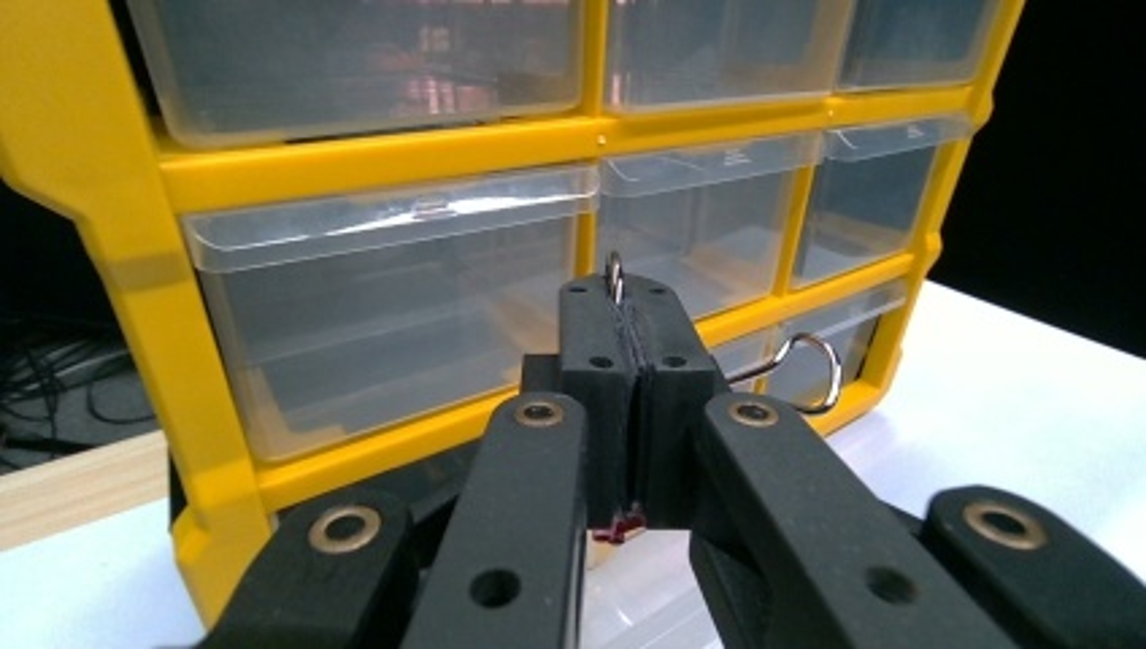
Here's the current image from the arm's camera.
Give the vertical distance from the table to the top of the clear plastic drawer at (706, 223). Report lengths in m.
0.199 metres.
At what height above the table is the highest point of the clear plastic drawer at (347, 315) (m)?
0.199 metres.
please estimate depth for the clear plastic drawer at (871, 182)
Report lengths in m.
0.296 metres.
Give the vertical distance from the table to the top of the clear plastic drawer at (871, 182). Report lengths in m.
0.199 metres.
